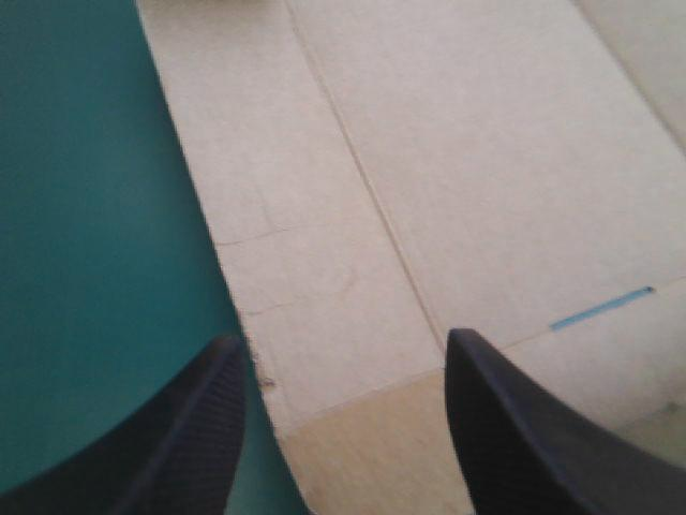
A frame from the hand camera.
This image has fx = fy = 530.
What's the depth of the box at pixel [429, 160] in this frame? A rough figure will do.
about 33 centimeters
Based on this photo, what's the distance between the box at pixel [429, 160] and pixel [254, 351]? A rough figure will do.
about 15 centimeters
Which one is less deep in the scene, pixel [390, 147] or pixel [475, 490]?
pixel [475, 490]
